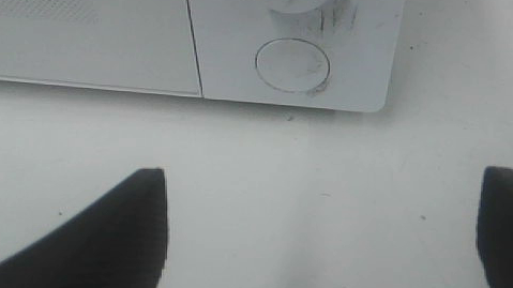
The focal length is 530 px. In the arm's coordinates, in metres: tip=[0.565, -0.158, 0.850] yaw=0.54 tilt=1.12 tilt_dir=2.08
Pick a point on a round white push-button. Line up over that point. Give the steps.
Round white push-button: at (293, 66)
Spot straight below the gripper: below the picture
Gap right in the picture ≈ -0.007 m
Gap up in the picture ≈ 0.115 m
Picture right, in the arm's axes = (cos(yaw), sin(yaw)) = (cos(0.54), sin(0.54)) = (0.858, 0.514)
Picture up, in the arm's axes = (-sin(yaw), cos(yaw)) = (-0.514, 0.858)
Move = gap right × picture right + gap up × picture up = -0.007 × (0.858, 0.514) + 0.115 × (-0.514, 0.858) = (-0.065, 0.095) m
New position = tip + move = (0.565, -0.158) + (-0.065, 0.095) = (0.500, -0.063) m
Distance to move = √((-0.065)² + 0.095²) = 0.115 m
Lined up already (within 0.02 m)? 0.115 ≥ 0.02, so no
